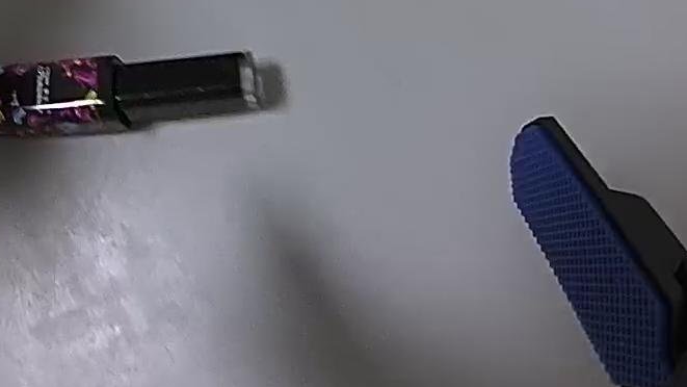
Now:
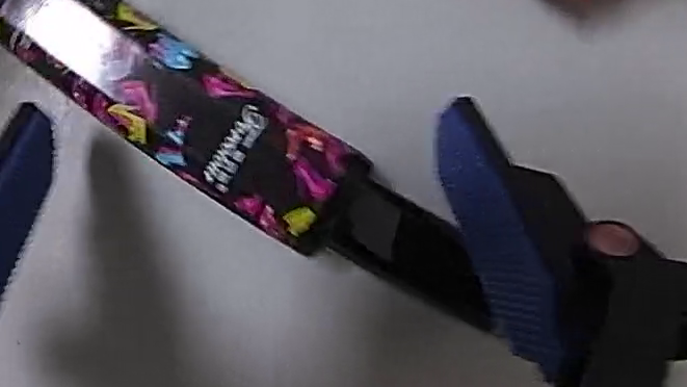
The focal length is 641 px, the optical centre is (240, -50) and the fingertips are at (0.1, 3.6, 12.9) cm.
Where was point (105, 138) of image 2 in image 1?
out of view
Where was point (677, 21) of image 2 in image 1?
out of view
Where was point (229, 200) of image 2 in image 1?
[58, 116]
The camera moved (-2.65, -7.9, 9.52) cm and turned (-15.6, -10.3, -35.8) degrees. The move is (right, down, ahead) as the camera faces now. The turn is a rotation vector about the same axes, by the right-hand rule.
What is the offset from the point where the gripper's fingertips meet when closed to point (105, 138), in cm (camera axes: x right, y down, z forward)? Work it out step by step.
Same point in image 1: out of view, so can't triangulate
Depth by eye ≈ 13.7 cm
Right of the camera ≈ -3.0 cm
Down from the camera ≈ 4.2 cm
From the fingertips = (right, down, depth) - fingertips = (-3.0, 4.2, 13.7) - (0.1, 3.6, 12.9) = (-3.1, 0.6, 0.8) cm
Between the fingers? maybe
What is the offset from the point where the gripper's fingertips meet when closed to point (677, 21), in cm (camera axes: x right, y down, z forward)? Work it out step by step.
Same point in image 1: out of view, so can't triangulate
Depth by eye ≈ 13.4 cm
Right of the camera ≈ 11.1 cm
Down from the camera ≈ 1.8 cm
From the fingertips = (right, down, depth) - fingertips = (11.1, 1.8, 13.4) - (0.1, 3.6, 12.9) = (11.0, -1.8, 0.5) cm
Between the fingers? no
